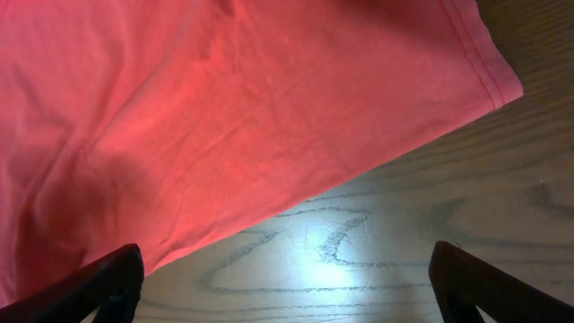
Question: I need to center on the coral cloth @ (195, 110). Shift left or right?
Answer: My answer: left.

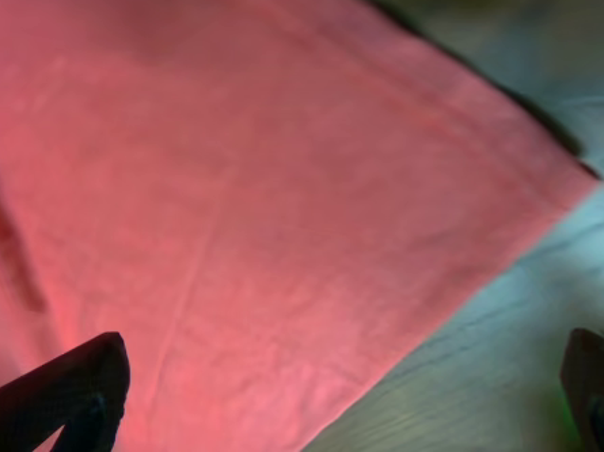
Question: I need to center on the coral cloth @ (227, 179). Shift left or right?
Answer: My answer: left.

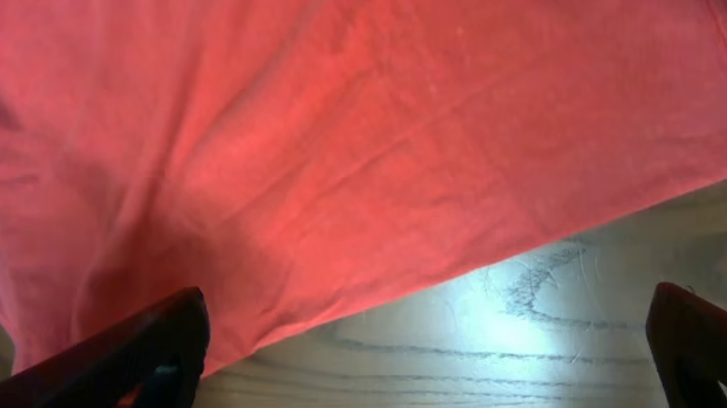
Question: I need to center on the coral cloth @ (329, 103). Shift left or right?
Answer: My answer: left.

